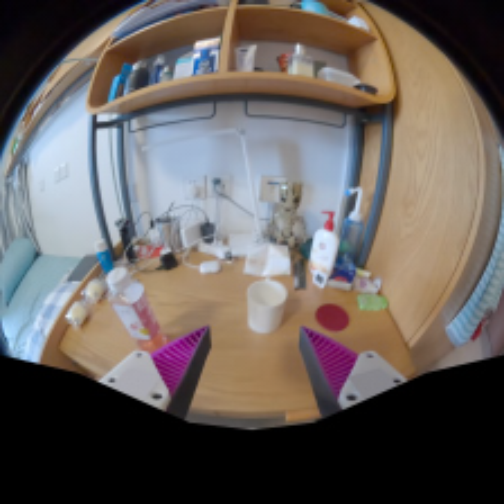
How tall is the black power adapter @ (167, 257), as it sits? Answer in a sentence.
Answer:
It's 5.5 centimetres tall.
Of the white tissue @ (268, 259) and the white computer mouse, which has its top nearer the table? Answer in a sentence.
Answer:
It's the white computer mouse.
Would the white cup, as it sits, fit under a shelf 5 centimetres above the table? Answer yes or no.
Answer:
No.
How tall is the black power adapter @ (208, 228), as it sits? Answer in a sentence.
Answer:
It stands 9.0 centimetres high.
